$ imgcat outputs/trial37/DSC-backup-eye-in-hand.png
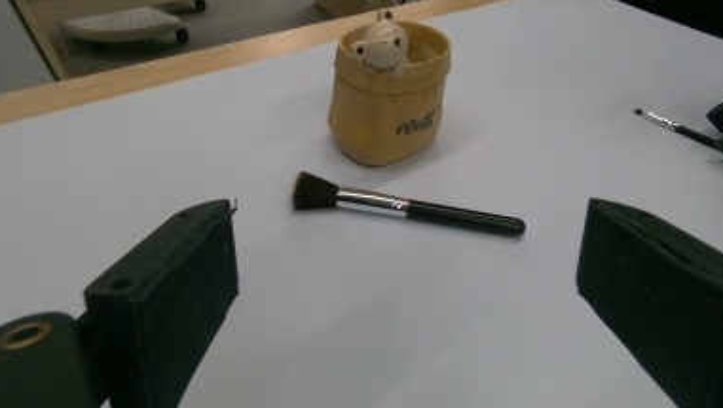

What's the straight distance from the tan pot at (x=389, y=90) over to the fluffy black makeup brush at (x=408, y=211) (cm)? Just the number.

7.7

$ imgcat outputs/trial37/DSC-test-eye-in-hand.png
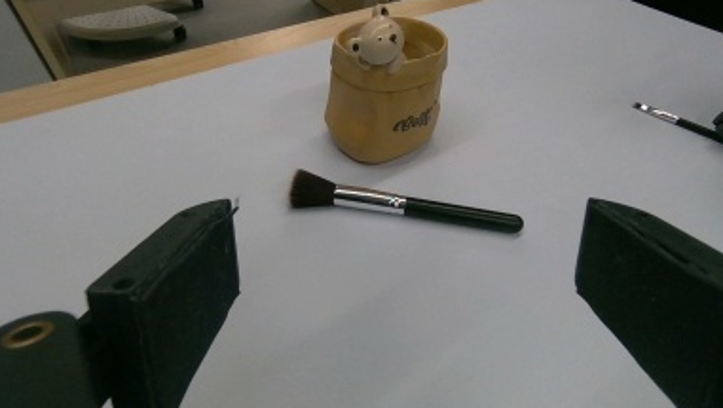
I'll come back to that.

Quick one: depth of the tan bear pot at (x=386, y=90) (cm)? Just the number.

25.6

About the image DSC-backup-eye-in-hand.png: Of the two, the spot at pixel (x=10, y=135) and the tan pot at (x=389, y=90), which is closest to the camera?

tan pot at (x=389, y=90)

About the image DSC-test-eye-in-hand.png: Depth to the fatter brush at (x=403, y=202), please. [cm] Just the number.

26.0

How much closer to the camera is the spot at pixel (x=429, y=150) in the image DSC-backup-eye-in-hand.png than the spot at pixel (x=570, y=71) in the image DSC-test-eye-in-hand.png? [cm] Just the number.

8.8

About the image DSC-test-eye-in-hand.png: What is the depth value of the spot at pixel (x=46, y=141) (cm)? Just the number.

31.2

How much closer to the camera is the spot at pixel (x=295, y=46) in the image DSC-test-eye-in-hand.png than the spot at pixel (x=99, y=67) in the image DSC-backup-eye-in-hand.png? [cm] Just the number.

112.2

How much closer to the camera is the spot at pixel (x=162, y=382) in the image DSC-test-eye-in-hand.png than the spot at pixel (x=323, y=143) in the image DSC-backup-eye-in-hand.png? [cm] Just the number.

25.1

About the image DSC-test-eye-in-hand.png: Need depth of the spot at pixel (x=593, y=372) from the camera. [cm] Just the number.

19.8

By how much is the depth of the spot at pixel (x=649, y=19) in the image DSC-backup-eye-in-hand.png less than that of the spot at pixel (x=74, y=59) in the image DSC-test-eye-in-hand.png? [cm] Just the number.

110.1

